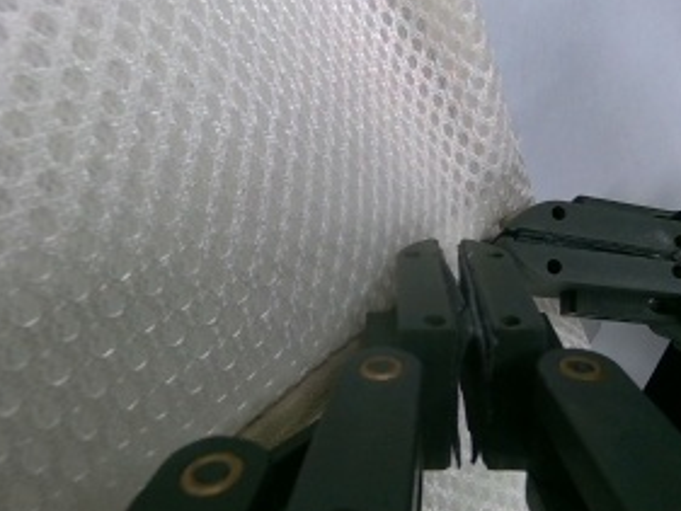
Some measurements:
Give me the range from the camera to the spot at pixel (119,197).
a) 74 mm
b) 9 mm
c) 18 mm
d) 37 mm
Answer: a) 74 mm
Compute the norm of the vector from the spot at pixel (587,49) to the spot at pixel (146,388).
a) 93 mm
b) 167 mm
c) 52 mm
Answer: b) 167 mm
How far away does the spot at pixel (146,388) sit from the point where this was shot?
a) 368 mm
b) 168 mm
c) 809 mm
d) 76 mm
Answer: d) 76 mm
If I'm looking through this camera, how far away is the spot at pixel (25,337)?
a) 34 mm
b) 67 mm
Answer: b) 67 mm
Estimate how far from the lens the spot at pixel (587,49) is.
a) 167 mm
b) 118 mm
c) 237 mm
d) 337 mm
Answer: a) 167 mm
